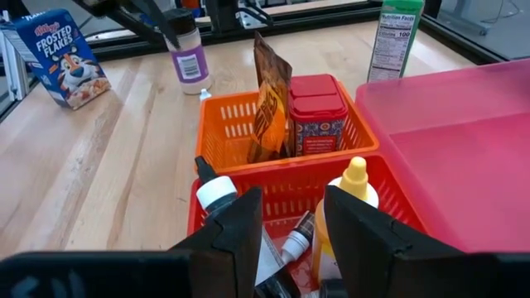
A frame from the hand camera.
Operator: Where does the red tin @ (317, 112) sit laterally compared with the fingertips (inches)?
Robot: right 1.2in
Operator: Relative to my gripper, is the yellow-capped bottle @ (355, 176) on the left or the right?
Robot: right
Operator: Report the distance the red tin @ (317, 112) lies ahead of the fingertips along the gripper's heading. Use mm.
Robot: 115mm
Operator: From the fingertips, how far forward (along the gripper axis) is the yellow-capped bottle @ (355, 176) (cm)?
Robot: 1.3cm
